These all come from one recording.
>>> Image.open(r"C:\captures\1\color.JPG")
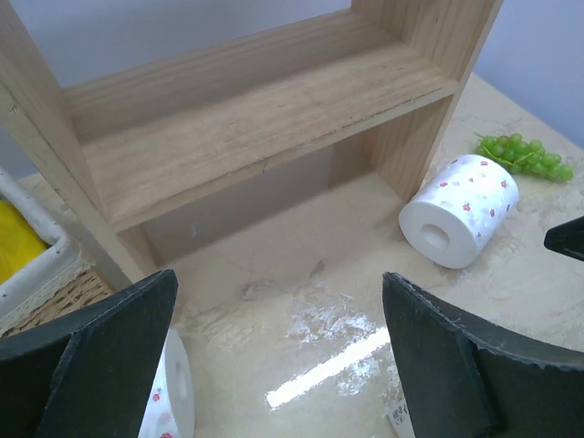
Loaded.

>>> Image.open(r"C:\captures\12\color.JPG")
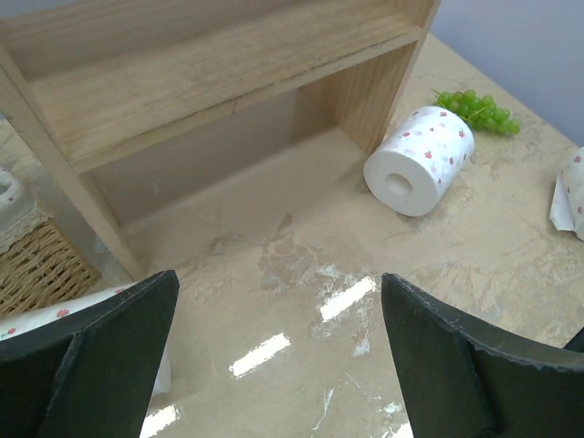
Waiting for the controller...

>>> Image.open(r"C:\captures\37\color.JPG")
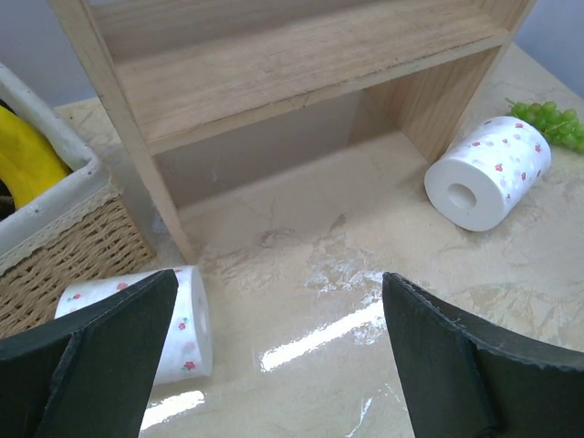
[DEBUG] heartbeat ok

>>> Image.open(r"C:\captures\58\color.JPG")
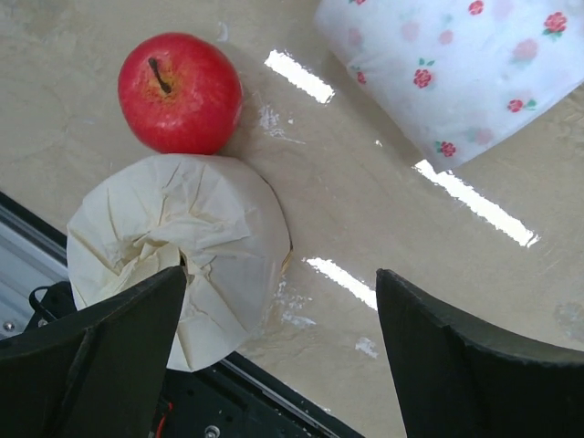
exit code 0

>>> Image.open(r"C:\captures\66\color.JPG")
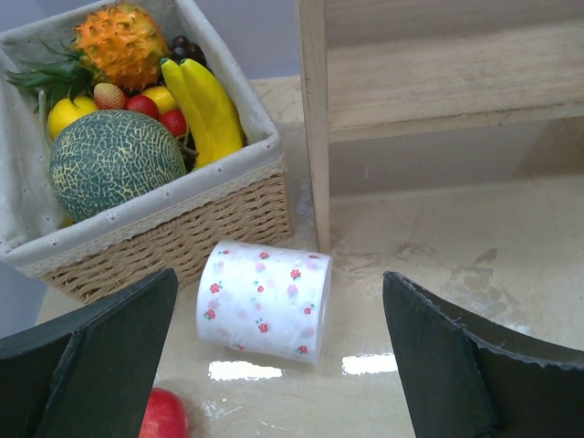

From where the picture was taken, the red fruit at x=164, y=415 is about 0.317 m away.
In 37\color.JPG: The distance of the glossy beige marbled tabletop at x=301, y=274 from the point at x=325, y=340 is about 0.085 m.
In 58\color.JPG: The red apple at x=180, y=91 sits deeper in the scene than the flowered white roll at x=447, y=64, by 0.042 m.
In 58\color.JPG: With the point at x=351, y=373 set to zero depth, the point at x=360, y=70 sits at -0.100 m.
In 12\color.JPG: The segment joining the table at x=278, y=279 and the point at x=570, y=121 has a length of 0.644 m.
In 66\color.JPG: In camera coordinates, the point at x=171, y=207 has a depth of 0.311 m.
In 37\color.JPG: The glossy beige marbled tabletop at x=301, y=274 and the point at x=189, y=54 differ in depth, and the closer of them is the point at x=189, y=54.
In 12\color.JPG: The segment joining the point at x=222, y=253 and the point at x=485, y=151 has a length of 0.473 m.
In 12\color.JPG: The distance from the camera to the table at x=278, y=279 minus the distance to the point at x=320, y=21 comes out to 0.076 m.
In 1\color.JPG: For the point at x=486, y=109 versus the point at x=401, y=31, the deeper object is the point at x=486, y=109.
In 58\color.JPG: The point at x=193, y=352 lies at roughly 0.183 m from the camera.
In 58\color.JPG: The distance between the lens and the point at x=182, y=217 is 0.167 m.
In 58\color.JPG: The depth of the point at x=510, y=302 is 0.278 m.
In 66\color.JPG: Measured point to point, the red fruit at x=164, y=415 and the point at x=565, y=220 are 0.507 m apart.
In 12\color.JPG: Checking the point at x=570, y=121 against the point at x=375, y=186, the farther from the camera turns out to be the point at x=570, y=121.
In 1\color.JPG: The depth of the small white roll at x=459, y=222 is 0.417 m.
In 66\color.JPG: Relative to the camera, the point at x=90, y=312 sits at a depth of 0.096 m.
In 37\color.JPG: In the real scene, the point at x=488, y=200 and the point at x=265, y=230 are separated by 0.278 m, point to point.
